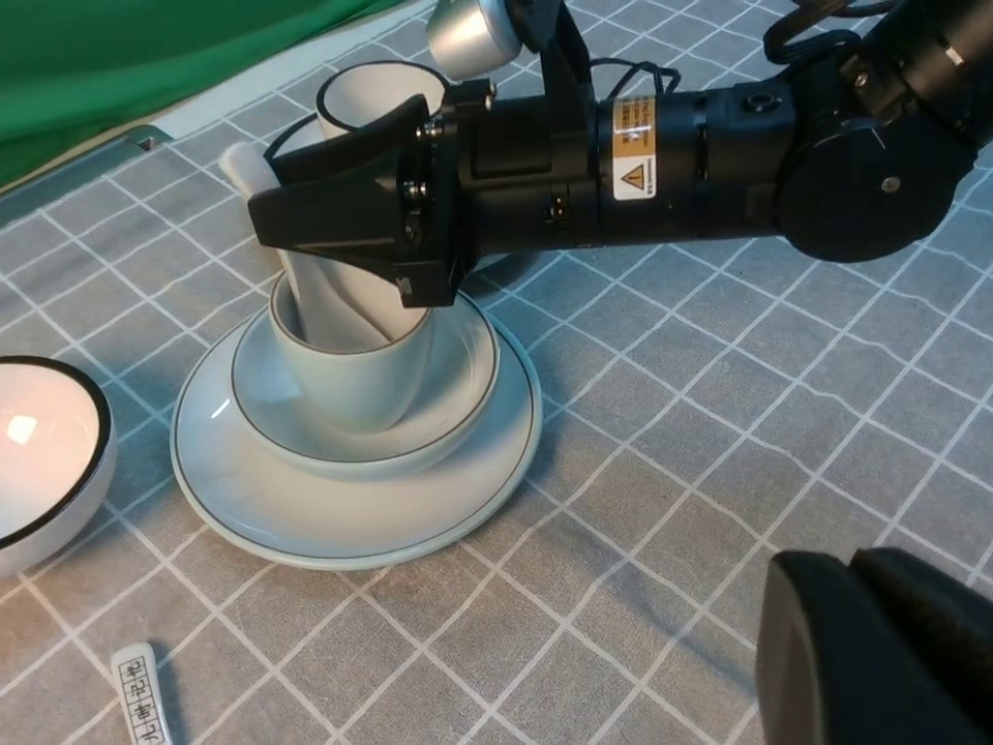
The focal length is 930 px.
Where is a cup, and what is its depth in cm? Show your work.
Position in the image: (358, 384)
Edge pixels: (278, 347), (423, 378)
Size in pixels = sqrt((423 - 278)**2 + (378 - 347)**2) = 148 px
Physical size ~ 6.8 cm
Distance from the camera = focal length * physical size / size in pixels = 930 * 6.8 / 148 = 42.7 cm
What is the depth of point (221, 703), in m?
0.380
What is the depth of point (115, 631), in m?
0.403
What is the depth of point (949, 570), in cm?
41.3
